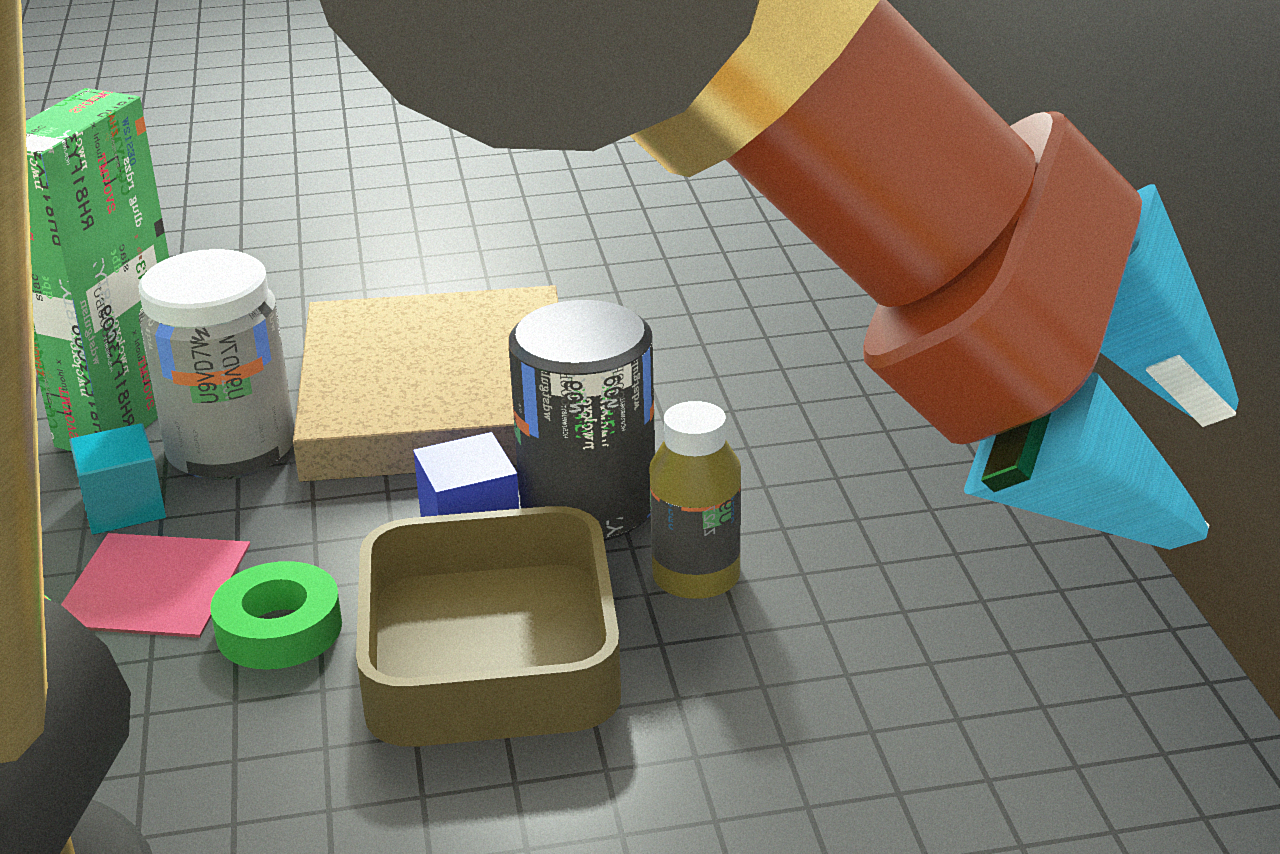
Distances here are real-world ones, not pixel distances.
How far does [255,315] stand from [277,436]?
0.08 meters

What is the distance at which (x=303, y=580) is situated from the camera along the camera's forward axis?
898 millimetres

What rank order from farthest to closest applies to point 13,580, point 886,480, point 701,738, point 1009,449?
point 886,480, point 701,738, point 13,580, point 1009,449

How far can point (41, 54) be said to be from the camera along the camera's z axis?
5.263 ft

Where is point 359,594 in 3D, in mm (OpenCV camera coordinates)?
(-134, 80, 859)

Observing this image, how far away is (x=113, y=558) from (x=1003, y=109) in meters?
0.74

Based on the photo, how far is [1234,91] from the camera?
0.98 meters

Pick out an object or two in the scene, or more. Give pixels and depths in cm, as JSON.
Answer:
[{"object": "jar", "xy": [216, 364], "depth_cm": 96.6}, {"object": "cube", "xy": [117, 478], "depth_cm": 95.7}]

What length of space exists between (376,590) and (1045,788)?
0.34 metres

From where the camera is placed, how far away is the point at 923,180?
44.1 centimetres

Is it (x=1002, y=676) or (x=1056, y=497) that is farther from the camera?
(x=1002, y=676)

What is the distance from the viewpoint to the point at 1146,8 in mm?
1080

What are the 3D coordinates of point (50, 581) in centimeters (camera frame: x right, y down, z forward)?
(-30.6, 8.0, 93.4)

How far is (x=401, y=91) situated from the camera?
40.8 centimetres

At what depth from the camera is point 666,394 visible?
107.9 cm

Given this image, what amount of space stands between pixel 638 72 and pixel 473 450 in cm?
56.8

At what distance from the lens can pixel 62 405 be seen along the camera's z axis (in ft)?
3.36

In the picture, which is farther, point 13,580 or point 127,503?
point 127,503
